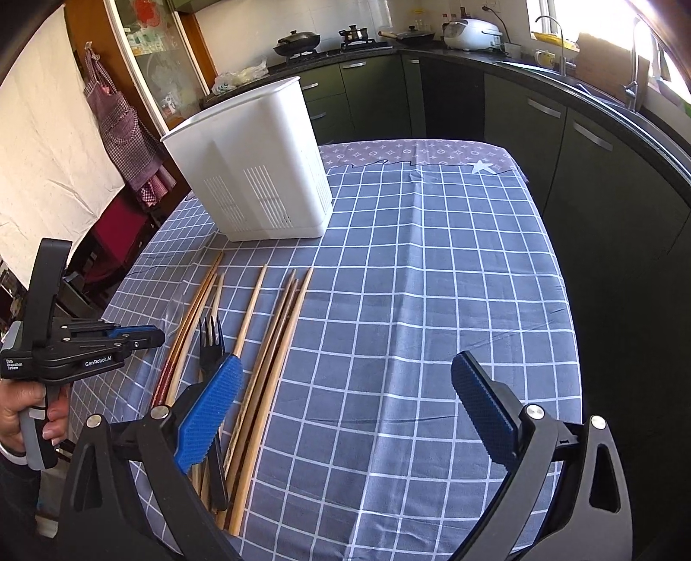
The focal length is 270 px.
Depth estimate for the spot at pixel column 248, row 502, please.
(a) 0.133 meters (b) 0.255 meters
a
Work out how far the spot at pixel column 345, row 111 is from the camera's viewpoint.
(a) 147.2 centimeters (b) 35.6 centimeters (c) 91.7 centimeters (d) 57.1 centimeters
a
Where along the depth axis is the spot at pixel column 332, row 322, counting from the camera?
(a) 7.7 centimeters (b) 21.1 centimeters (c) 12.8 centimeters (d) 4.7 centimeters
b
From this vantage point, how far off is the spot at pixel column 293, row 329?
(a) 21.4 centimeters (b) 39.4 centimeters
a
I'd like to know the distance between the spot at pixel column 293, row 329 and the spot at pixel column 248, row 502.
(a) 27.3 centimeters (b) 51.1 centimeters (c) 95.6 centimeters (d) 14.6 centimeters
d
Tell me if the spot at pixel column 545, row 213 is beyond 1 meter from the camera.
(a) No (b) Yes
a
